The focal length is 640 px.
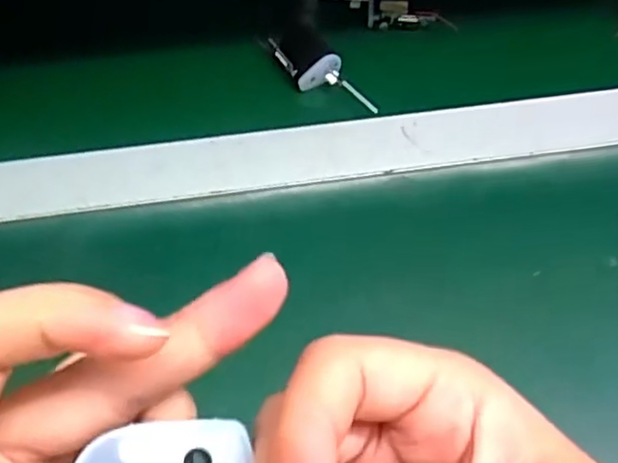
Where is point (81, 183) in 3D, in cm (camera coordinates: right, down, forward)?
(-14.7, -3.1, 40.9)

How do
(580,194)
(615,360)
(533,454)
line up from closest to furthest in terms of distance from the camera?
(533,454)
(615,360)
(580,194)

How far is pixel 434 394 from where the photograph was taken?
144 millimetres

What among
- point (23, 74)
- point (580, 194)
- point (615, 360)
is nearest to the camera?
point (615, 360)

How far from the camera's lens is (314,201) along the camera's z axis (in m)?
0.402

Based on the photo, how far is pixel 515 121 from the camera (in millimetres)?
465

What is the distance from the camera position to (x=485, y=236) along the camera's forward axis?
0.406 m

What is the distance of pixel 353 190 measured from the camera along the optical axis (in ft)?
1.345

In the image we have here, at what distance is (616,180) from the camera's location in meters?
0.424

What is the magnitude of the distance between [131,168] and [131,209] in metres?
0.030

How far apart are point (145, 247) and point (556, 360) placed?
0.815 feet

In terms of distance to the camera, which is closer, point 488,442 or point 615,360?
point 488,442

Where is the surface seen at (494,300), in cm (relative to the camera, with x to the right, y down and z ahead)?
(10.9, 4.1, 38.8)

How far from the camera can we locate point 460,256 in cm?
39.7

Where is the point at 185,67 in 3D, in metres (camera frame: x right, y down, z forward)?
(-0.096, -0.128, 0.496)

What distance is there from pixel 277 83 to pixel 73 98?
0.524ft

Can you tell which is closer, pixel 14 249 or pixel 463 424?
pixel 463 424

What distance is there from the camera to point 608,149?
437 millimetres

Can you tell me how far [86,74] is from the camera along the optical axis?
490mm

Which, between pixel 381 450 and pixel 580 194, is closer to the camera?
pixel 381 450

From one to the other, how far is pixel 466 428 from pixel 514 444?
1.1 centimetres

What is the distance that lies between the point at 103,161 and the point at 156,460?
1.065 ft

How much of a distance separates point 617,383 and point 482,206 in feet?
0.414
